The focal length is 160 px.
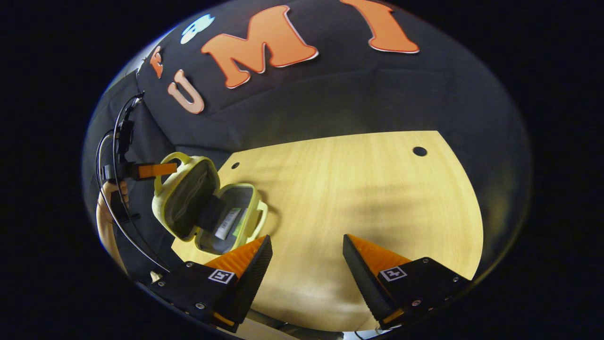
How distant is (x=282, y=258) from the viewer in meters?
0.34

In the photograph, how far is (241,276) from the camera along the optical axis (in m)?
0.07

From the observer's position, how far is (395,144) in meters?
0.48

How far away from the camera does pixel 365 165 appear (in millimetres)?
470

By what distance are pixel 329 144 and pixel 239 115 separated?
42.6 cm

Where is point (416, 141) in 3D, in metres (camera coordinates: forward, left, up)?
(0.448, -0.430, 0.141)

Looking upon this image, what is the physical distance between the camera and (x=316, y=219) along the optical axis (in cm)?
39.5

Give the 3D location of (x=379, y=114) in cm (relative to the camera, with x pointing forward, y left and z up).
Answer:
(46.0, -27.6, 24.5)

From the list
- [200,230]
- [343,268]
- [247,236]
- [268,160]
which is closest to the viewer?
[343,268]

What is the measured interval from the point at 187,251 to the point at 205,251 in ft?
0.73

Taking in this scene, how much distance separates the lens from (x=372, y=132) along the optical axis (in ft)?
1.79

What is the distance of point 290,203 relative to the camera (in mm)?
468

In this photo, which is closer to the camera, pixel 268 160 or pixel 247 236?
pixel 247 236

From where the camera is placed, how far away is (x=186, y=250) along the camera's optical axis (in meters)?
0.44

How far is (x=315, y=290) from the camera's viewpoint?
9.68 inches

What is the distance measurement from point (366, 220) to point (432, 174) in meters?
0.27

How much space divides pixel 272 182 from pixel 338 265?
40.6cm

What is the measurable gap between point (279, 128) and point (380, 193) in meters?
0.50

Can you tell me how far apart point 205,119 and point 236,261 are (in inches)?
32.48

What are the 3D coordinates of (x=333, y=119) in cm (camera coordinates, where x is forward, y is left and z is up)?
(53.7, -11.6, 23.5)

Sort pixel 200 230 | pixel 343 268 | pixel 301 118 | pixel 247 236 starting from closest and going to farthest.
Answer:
pixel 343 268, pixel 247 236, pixel 200 230, pixel 301 118

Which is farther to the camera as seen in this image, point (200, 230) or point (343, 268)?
point (200, 230)

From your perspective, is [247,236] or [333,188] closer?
[247,236]
